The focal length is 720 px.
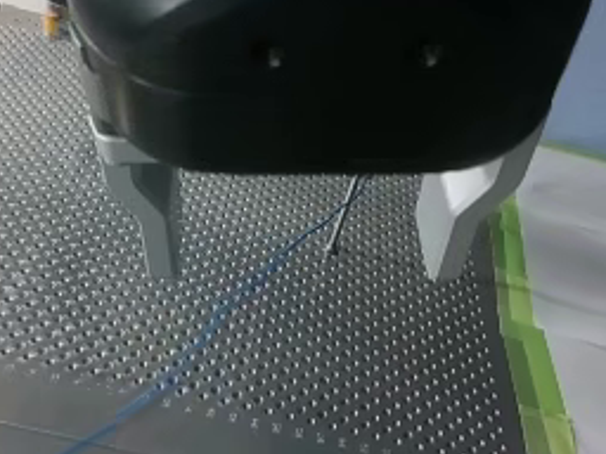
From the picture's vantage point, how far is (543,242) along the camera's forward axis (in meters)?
0.962

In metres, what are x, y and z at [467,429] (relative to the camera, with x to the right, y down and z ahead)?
(0.153, 0.190, 0.686)

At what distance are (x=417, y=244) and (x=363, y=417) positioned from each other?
0.927ft

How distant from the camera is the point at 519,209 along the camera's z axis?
3.298ft

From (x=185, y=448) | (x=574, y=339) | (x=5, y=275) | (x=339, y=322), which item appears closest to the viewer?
(x=185, y=448)

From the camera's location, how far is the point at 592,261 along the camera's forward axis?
0.971 m

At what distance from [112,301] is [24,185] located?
200 millimetres

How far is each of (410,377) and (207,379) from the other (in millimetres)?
205

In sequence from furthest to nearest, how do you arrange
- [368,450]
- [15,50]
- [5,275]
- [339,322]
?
[15,50]
[339,322]
[5,275]
[368,450]

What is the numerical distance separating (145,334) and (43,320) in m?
0.095

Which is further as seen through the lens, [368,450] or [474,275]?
[474,275]

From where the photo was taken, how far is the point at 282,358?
0.695 meters

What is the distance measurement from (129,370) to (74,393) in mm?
53

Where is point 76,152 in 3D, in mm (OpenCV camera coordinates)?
(-275, -91, 861)

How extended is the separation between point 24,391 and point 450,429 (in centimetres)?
38.6

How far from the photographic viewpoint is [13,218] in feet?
2.454

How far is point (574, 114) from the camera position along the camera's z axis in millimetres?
1310

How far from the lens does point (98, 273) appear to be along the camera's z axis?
0.719m

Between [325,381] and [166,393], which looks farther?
[325,381]

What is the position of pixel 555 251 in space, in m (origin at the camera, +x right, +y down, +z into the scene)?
(0.322, 0.032, 0.955)

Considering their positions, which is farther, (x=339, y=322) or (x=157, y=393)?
(x=339, y=322)

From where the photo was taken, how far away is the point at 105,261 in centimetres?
73.3

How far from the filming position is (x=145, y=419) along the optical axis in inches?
23.76
